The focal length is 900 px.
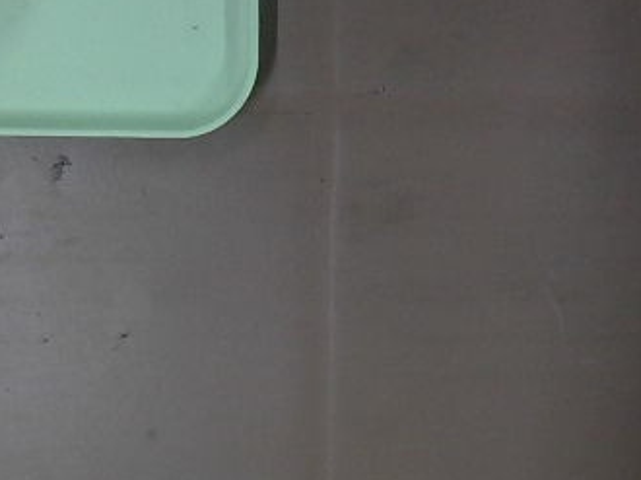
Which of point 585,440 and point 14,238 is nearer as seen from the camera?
point 14,238

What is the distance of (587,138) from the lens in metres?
0.404

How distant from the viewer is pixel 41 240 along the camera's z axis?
0.406 metres

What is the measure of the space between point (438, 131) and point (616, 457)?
0.619 feet

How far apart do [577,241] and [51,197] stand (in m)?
0.240

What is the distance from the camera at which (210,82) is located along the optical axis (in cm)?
39.1

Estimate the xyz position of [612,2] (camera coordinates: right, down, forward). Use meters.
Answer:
(0.124, -0.101, 0.390)

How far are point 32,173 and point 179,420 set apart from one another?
134 millimetres

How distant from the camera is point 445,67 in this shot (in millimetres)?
394

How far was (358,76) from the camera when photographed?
393mm

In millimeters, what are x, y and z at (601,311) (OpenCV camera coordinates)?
(133, 34, 424)

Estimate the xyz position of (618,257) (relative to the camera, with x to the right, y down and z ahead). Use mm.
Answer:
(138, 8, 418)

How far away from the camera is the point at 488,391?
17.00 inches

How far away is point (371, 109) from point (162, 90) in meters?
0.091

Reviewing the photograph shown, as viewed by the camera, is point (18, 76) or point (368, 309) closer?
point (18, 76)

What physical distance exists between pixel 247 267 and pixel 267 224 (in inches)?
0.87

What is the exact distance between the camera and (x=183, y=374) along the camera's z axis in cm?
42.4

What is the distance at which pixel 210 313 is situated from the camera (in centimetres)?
41.7

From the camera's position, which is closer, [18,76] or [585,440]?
[18,76]

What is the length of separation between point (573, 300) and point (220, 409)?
0.577ft

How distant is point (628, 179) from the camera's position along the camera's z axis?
0.409m
